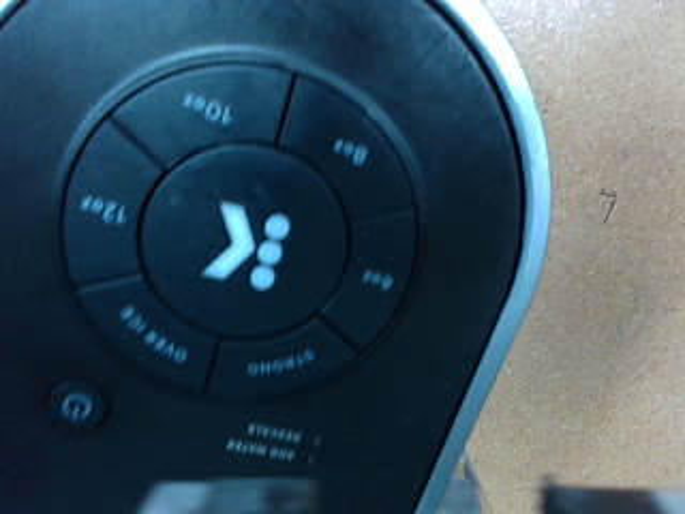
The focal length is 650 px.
* **point (467, 414) camera depth:** 0.146 m
* **point (69, 58) camera depth:** 0.109 m
* **point (157, 482) camera depth:** 0.142 m
* **point (600, 277) camera depth:** 0.490 m
* **point (356, 378) camera depth:** 0.138 m
* **point (133, 425) camera depth:** 0.136 m
* **depth to point (407, 191):** 0.124 m
